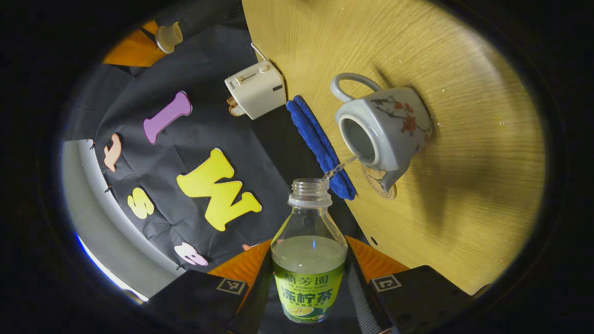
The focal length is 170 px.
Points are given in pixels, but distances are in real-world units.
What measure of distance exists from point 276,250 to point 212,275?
0.167 ft

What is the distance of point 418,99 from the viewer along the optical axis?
0.087 m

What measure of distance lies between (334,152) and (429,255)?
1.049ft

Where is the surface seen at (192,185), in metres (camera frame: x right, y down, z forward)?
(-0.470, 0.091, 0.619)

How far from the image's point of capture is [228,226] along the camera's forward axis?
66.2 centimetres

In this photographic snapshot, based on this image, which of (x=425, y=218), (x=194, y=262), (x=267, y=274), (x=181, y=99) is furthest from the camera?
(x=194, y=262)

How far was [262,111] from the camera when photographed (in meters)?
0.532

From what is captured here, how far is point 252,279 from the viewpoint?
67 mm

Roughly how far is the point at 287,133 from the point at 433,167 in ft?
1.812

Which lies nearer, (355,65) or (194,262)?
(355,65)

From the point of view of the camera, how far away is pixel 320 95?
0.871 ft

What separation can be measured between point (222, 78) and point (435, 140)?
773 millimetres

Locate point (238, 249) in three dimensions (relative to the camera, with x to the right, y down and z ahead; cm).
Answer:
(-30.0, 46.7, 68.6)

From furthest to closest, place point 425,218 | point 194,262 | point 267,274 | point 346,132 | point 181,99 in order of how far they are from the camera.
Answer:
point 194,262, point 181,99, point 425,218, point 346,132, point 267,274

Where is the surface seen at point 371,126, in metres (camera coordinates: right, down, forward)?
(0.044, -0.028, 0.088)

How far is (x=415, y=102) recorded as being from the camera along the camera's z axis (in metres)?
0.086

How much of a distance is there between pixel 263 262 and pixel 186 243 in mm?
960

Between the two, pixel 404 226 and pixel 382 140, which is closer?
pixel 382 140

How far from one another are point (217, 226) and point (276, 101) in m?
0.659

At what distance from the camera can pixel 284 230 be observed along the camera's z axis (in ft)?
0.355

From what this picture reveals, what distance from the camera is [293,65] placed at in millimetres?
277

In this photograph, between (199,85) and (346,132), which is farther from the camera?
(199,85)

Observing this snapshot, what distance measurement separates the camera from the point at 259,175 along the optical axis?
627 mm
